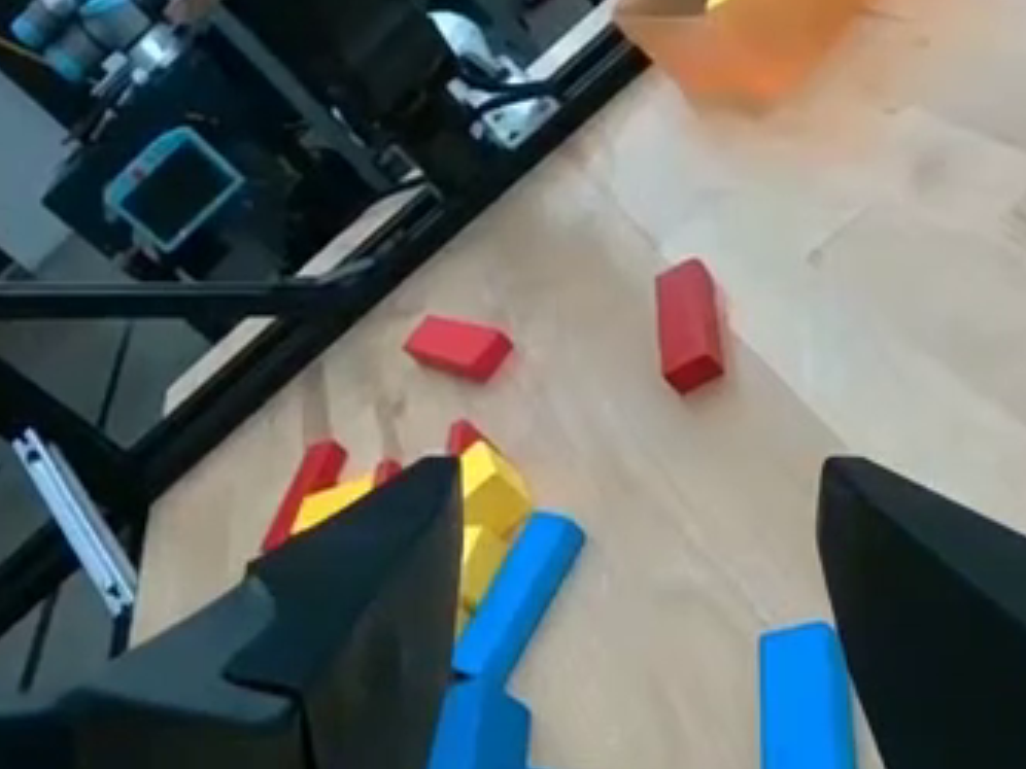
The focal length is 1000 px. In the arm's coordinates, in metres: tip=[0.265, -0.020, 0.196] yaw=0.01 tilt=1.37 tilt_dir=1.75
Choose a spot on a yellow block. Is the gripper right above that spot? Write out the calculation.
Yellow block: at (492, 483)
Going straight down, the gripper lands: below the picture
Offset right in the picture ≈ -0.191 m
Offset up in the picture ≈ 0.251 m
Picture right, in the arm's axes = (cos(yaw), sin(yaw)) = (cos(0.01), sin(0.01)) = (1.000, 0.010)
Picture up, in the arm's axes = (-sin(yaw), cos(yaw)) = (-0.010, 1.000)
Move = offset right × picture right + offset up × picture up = -0.191 × (1.000, 0.010) + 0.251 × (-0.010, 1.000) = (-0.194, 0.249) m
New position = tip + move = (0.265, -0.020) + (-0.194, 0.249) = (0.071, 0.229) m
Length of the move = √((-0.194)² + 0.249²) = 0.316 m
Lined up (within 0.02 m)? 0.316 ≥ 0.02, so no
